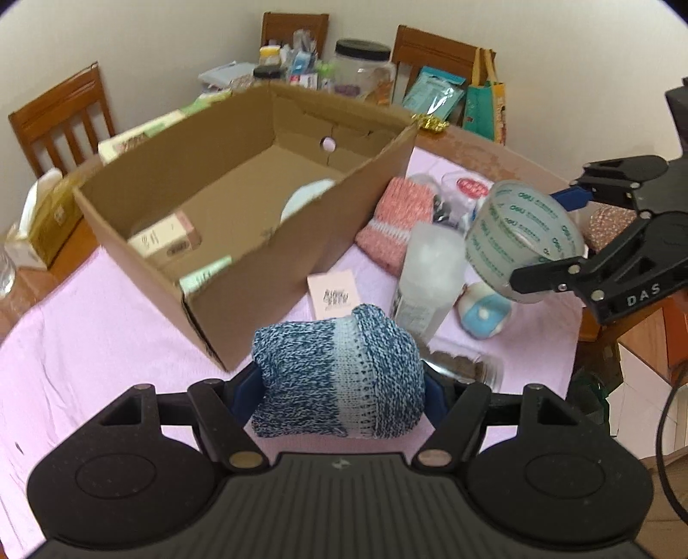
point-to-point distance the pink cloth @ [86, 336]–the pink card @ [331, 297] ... 25.1 centimetres.
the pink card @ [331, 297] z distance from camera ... 25.7 centimetres.
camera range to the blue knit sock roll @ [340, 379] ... 11.8 centimetres.
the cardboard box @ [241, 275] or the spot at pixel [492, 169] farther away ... The spot at pixel [492, 169].
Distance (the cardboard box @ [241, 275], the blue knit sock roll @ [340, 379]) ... 9.9 centimetres.
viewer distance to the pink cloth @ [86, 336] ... 24.5 centimetres.
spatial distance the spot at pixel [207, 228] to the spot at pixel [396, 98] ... 111.1 centimetres.
